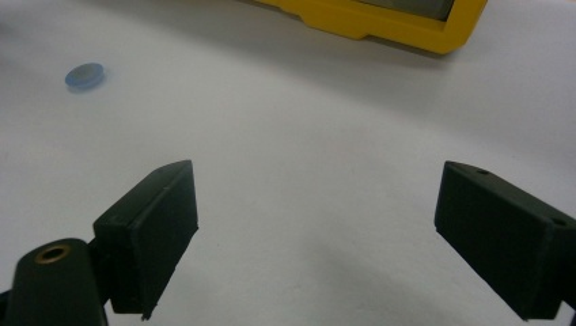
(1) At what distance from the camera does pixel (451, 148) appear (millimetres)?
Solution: It's about 177 mm away.
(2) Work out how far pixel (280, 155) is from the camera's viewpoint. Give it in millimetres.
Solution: Its depth is about 181 mm.
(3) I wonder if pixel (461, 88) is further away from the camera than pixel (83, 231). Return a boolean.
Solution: True
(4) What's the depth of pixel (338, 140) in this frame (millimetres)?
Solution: About 186 mm.
